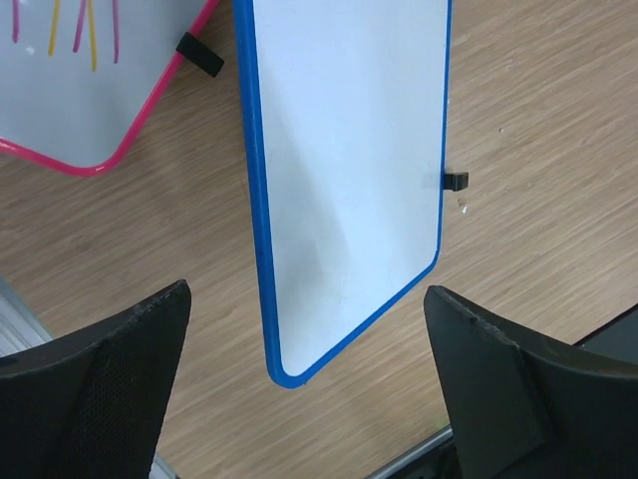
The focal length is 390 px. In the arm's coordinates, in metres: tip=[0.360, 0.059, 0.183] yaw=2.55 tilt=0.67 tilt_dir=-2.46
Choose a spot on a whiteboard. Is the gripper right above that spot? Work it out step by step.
Whiteboard: pixel (344, 79)
Going straight down, the gripper lands at: (297, 267)
Gap right in the picture ~ 0.029 m
Gap up in the picture ~ 0.084 m
Picture right, in the arm's axes = (cos(yaw), sin(yaw)) = (cos(2.55), sin(2.55)) = (-0.830, 0.558)
Picture up, in the arm's axes = (-sin(yaw), cos(yaw)) = (-0.558, -0.830)
Move = gap right * picture right + gap up * picture up = 0.029 * (-0.830, 0.558) + 0.084 * (-0.558, -0.830) = (-0.071, -0.054) m
Goal = tip + move = (0.360, 0.059) + (-0.071, -0.054) = (0.289, 0.005) m
Distance to move = sqrt((-0.071)**2 + (-0.054)**2) = 0.089 m
Lined up (within 0.02 m)? 0.089 >= 0.02, so no
